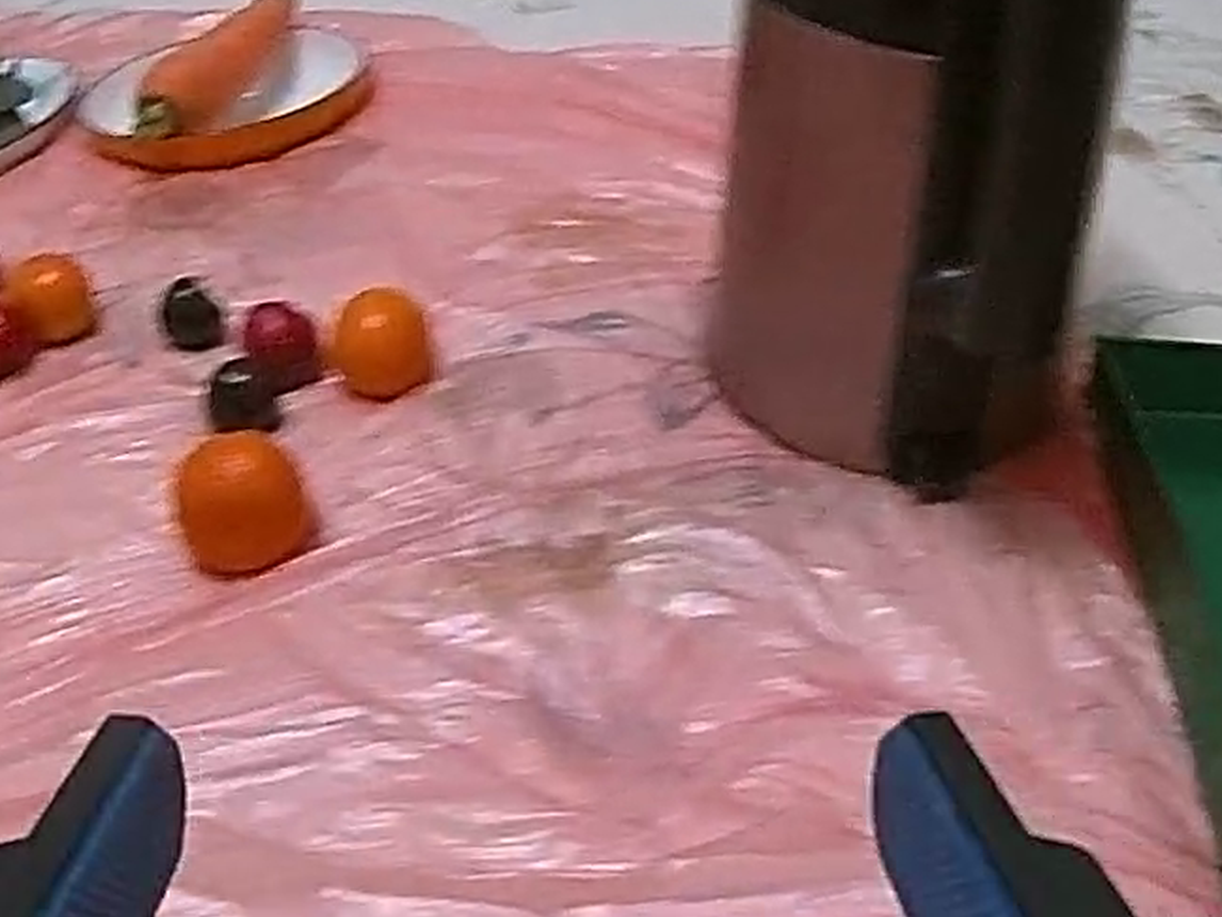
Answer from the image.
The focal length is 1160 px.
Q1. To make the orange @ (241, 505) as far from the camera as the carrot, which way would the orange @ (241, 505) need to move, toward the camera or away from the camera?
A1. away from the camera

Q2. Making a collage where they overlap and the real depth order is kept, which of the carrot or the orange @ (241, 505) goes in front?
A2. the orange

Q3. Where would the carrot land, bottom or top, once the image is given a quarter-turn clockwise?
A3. top

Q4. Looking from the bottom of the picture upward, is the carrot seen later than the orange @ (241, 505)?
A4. yes

